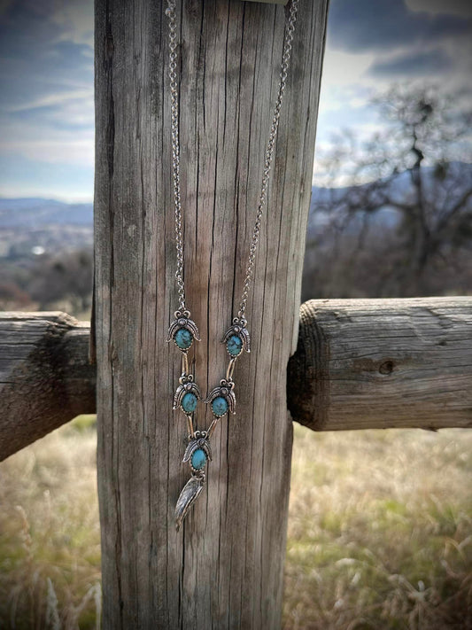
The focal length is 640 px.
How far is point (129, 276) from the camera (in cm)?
32.6
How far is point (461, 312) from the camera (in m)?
0.39
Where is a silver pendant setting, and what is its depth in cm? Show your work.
Location: (188, 497)
Edge pixels: (175, 526), (201, 472)
Size in the image = √((201 − 175)² + (526 − 472)²) = 60 px
Physical size ≈ 3.1 cm
Distance = focal length × physical size / size in the image = 640 × 3.1 / 60 = 33.1 cm
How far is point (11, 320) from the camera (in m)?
0.38
